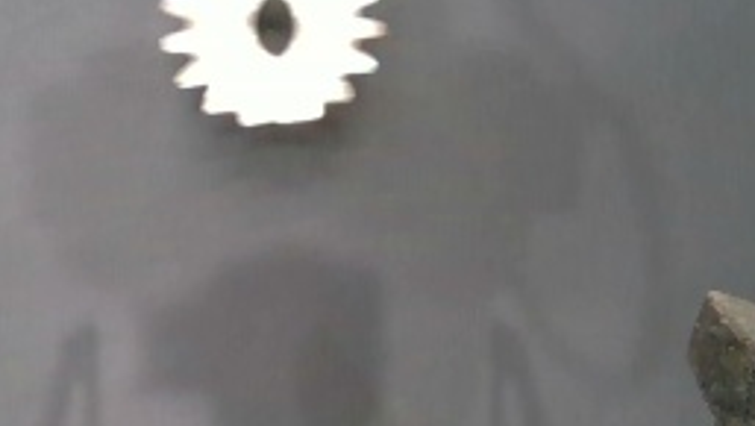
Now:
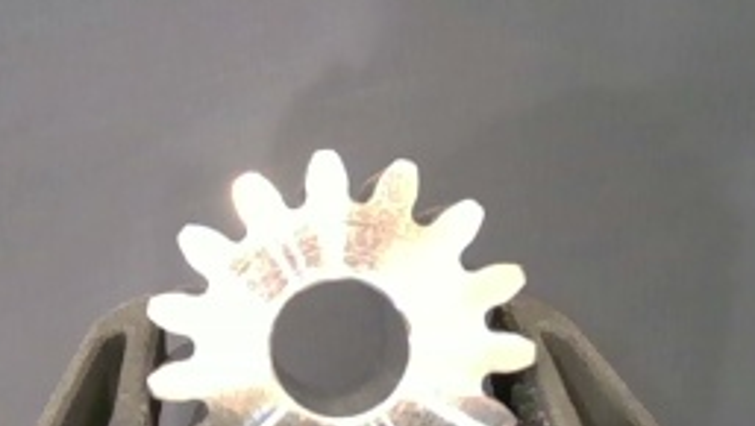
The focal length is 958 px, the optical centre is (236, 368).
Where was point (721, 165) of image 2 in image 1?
out of view
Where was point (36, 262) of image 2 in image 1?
out of view
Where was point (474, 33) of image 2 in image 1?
out of view
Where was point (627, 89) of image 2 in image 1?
out of view
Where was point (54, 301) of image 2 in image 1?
out of view
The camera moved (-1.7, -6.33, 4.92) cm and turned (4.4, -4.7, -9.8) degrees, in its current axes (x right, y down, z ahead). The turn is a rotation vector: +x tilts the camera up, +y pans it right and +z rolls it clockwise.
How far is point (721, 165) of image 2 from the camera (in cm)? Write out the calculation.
Match in image 1: out of view, so can't triangulate
Estimated depth ≈ 17.8 cm
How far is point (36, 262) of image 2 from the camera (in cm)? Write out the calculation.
Match in image 1: out of view, so can't triangulate
Estimated depth ≈ 19.0 cm
